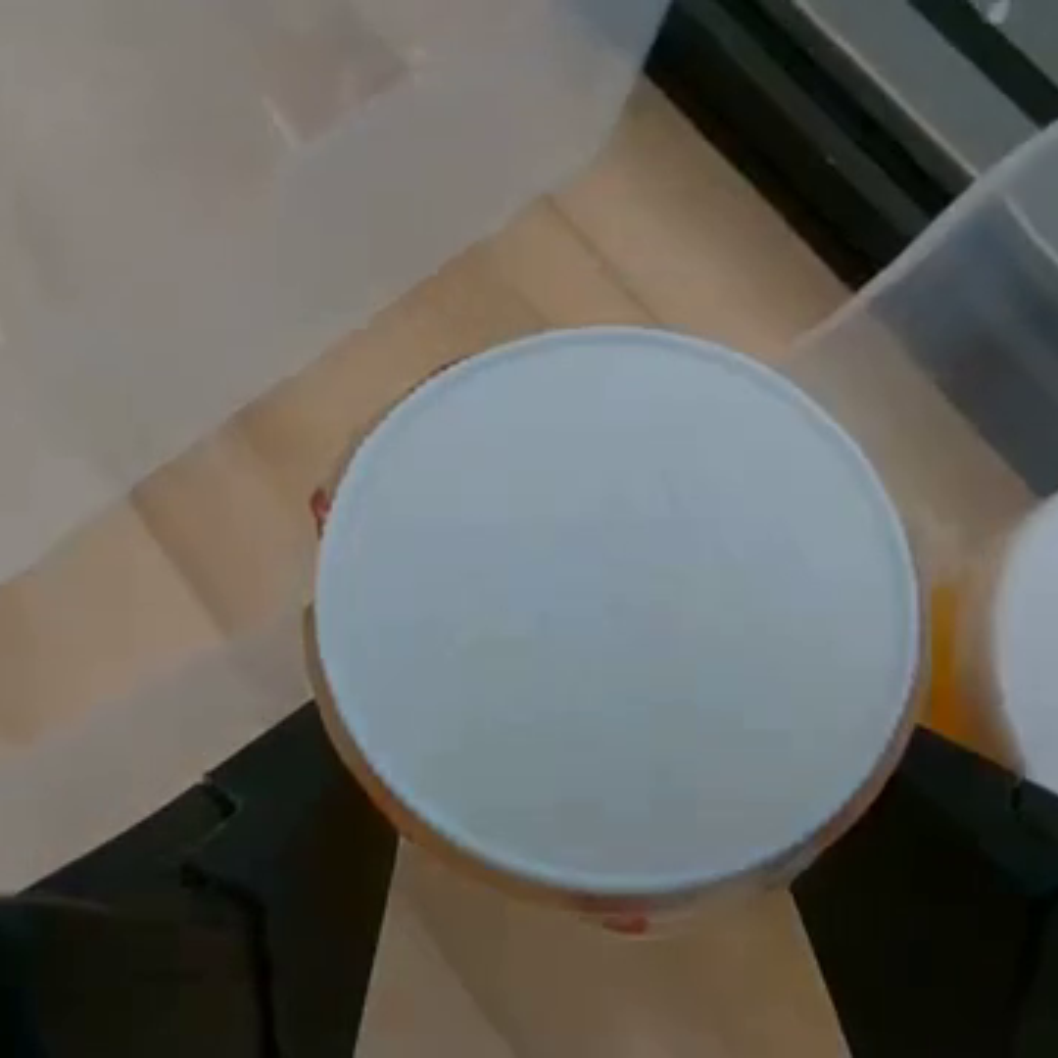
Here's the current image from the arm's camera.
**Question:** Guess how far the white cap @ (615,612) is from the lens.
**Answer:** 68 millimetres.

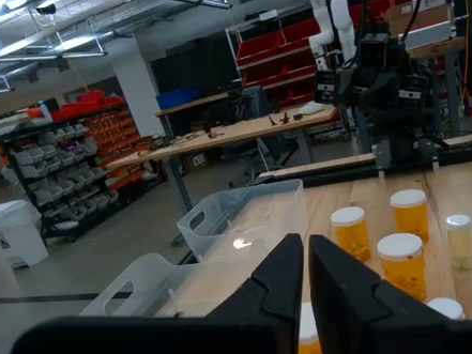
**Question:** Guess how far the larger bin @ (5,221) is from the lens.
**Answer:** 3150 millimetres.

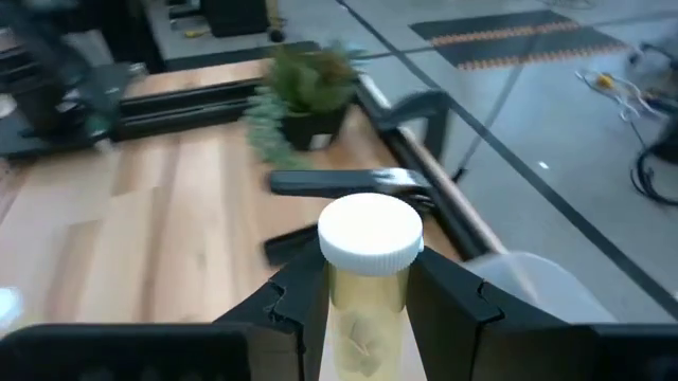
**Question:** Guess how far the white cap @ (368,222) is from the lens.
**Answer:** 84 millimetres.

